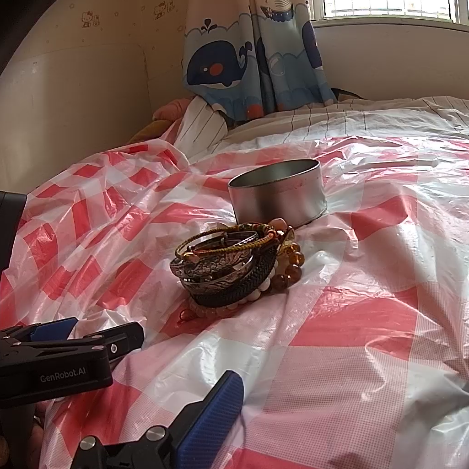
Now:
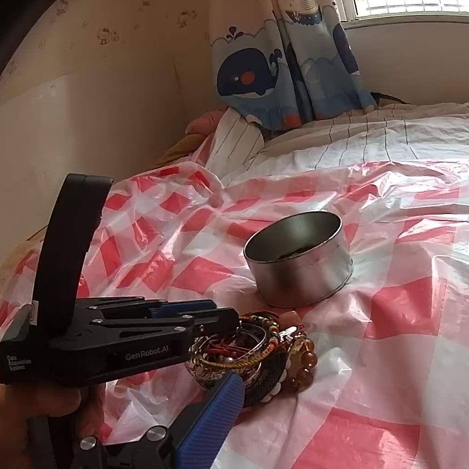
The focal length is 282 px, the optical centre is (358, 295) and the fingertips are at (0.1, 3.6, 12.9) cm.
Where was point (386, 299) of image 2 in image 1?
[364, 213]
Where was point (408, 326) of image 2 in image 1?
[388, 225]
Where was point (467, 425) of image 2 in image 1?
[457, 288]
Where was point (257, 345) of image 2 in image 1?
[249, 241]
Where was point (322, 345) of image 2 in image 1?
[307, 250]
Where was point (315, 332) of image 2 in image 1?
[299, 240]
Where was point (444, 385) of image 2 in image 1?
[430, 257]
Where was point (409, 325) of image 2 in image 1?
[388, 225]
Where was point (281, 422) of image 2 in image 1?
[273, 310]
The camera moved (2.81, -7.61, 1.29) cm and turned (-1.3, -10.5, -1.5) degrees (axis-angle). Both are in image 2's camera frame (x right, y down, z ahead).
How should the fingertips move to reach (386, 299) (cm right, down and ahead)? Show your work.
Same point in image 1: (364, 213)
Lens distortion: small
With the camera's turn undone = (364, 213) rotated by (1.3, 10.5, 1.5) degrees = (419, 205)
Disparity in y = 205 - 299 = -94 px
Pixels from centre = 205 - 295 = -90 px
Depth = (focal length · move down - pixels from centre · move ahead) / disparity = (282 · (-7.61) - (-90) · 1.29) / (-94) = (-2146.02 - (-116.1)) / (-94) = -2029.92 / (-94) = 21.6 cm
Right of the camera = (x - centre x) · depth / focal length = (386 - 358) · 21.6 / 282 = 2.1 cm
Down from the camera = (y - centre y) · depth / focal length = (299 - 295) · 21.6 / 282 = 0.3 cm
From the fingertips = (right, down, depth) - fingertips = (2.1, 0.3, 21.6) - (0.1, 3.6, 12.9) = (2.0, -3.3, 8.7) cm
Would closing now pinch that exact spot? no
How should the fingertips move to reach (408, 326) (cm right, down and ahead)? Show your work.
Same point in image 1: (388, 225)
Lens distortion: small
With the camera's turn undone = (388, 225) rotated by (1.3, 10.5, 1.5) degrees = (444, 217)
Disparity in y = 217 - 326 = -109 px
Pixels from centre = 217 - 295 = -78 px
Depth = (focal length · move down - pixels from centre · move ahead) / disparity = (282 · (-7.61) - (-78) · 1.29) / (-109) = (-2146.02 - (-100.62)) / (-109) = -2045.4 / (-109) = 18.8 cm
Right of the camera = (x - centre x) · depth / focal length = (408 - 358) · 18.8 / 282 = 3.3 cm
Down from the camera = (y - centre y) · depth / focal length = (326 - 295) · 18.8 / 282 = 2.1 cm
From the fingertips = (right, down, depth) - fingertips = (3.3, 2.1, 18.8) - (0.1, 3.6, 12.9) = (3.2, -1.5, 5.9) cm
Would closing now pinch that exact spot? no
